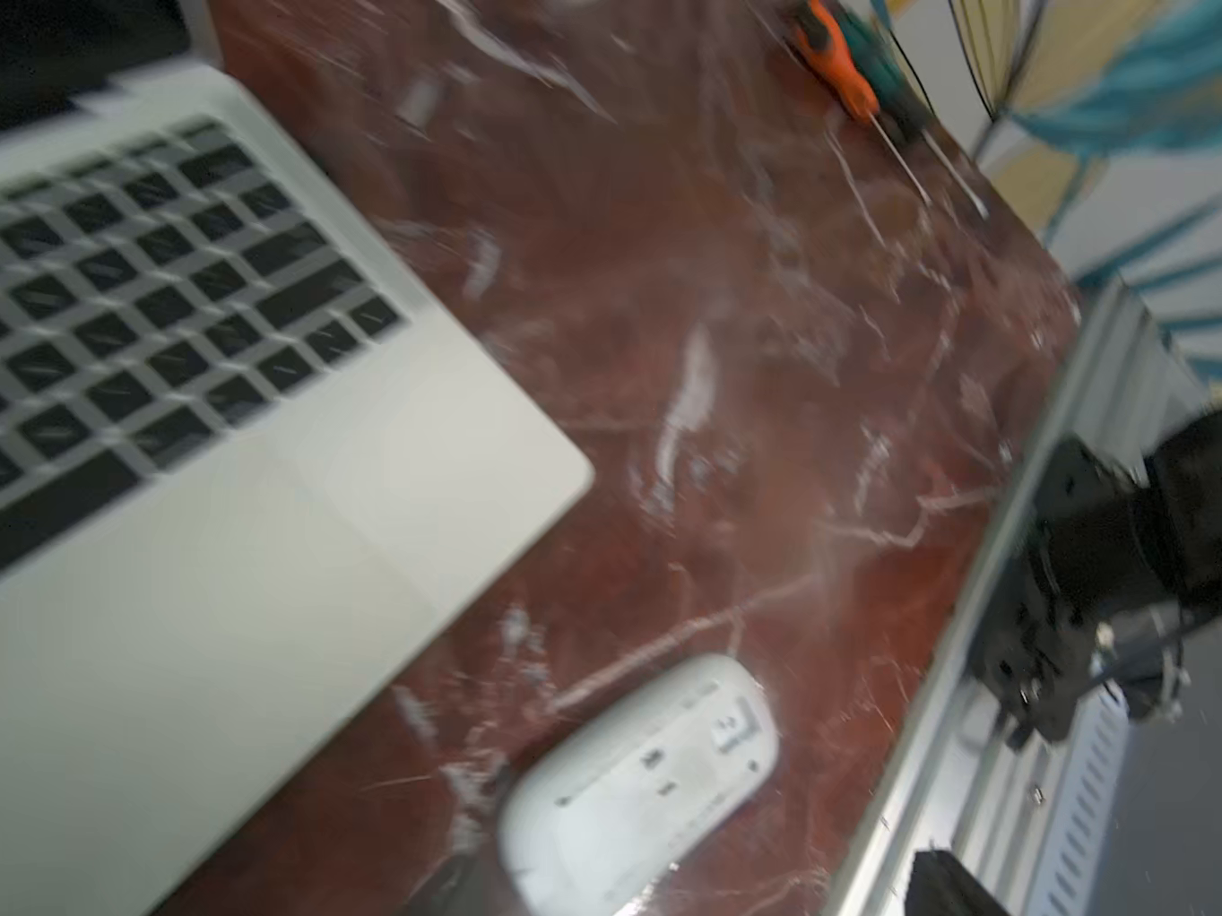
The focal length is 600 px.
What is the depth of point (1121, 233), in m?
0.517
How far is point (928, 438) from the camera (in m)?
0.372
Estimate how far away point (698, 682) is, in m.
0.235
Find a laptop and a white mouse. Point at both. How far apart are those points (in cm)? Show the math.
Laptop: pixel (197, 464), depth ≈ 19.8 cm
White mouse: pixel (634, 790), depth ≈ 21.2 cm
Gap across the image ≈ 17.8 cm
Depth gap = 21.2 − 19.8 = 1.4 cm
Distance = √(gap across the image² + depth gap²) = √(17.8² + 1.4²) = 17.9 cm
